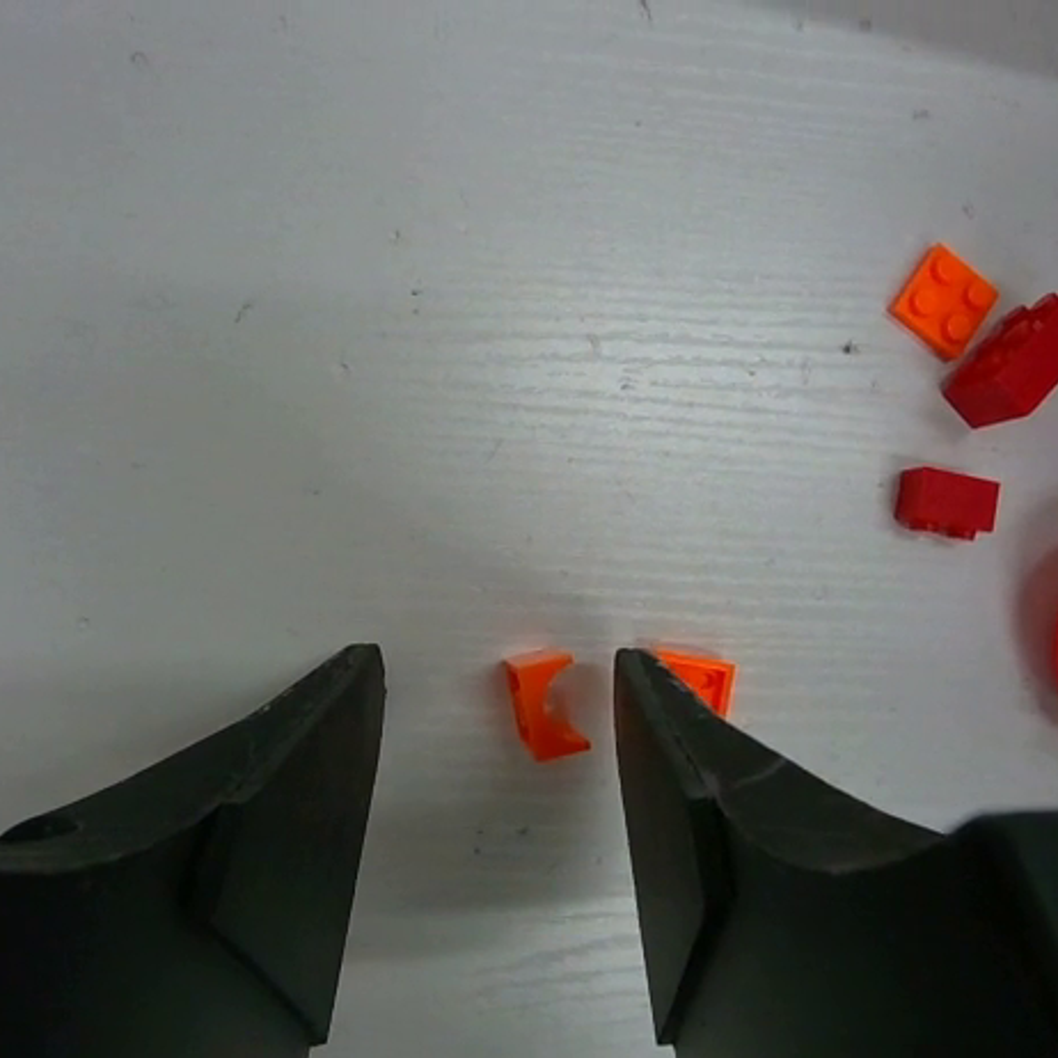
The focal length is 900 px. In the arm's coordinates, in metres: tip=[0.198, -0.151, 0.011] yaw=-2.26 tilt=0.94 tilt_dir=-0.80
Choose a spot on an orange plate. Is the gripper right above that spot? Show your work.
Orange plate: pixel (944, 298)
Spot straight below the gripper: (502, 656)
Offset right in the picture ≈ 0.084 m
Offset up in the picture ≈ 0.067 m
Picture right, in the arm's axes = (cos(yaw), sin(yaw)) = (cos(-2.26), sin(-2.26)) = (-0.636, -0.772)
Picture up, in the arm's axes = (-sin(yaw), cos(yaw)) = (0.772, -0.636)
Move = offset right × picture right + offset up × picture up = 0.084 × (-0.636, -0.772) + 0.067 × (0.772, -0.636) = (-0.002, -0.107) m
New position = tip + move = (0.198, -0.151) + (-0.002, -0.107) = (0.196, -0.258) m
Distance to move = √((-0.002)² + (-0.107)²) = 0.107 m
Lined up (within 0.02 m)? 0.107 ≥ 0.02, so no
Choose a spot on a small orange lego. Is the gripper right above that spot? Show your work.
Small orange lego: pixel (541, 704)
Spot straight below the gripper: (502, 656)
Offset right in the picture ≈ 0.006 m
Offset up in the picture ≈ -0.008 m
Picture right, in the arm's axes = (cos(yaw), sin(yaw)) = (cos(-2.26), sin(-2.26)) = (-0.636, -0.772)
Picture up, in the arm's axes = (-sin(yaw), cos(yaw)) = (0.772, -0.636)
Move = offset right × picture right + offset up × picture up = 0.006 × (-0.636, -0.772) + (-0.008) × (0.772, -0.636) = (-0.010, 0.000) m
New position = tip + move = (0.198, -0.151) + (-0.010, 0.000) = (0.188, -0.151) m
Distance to move = √((-0.010)² + 0.000²) = 0.010 m
Lined up (within 0.02 m)? 0.010 < 0.02, so yes
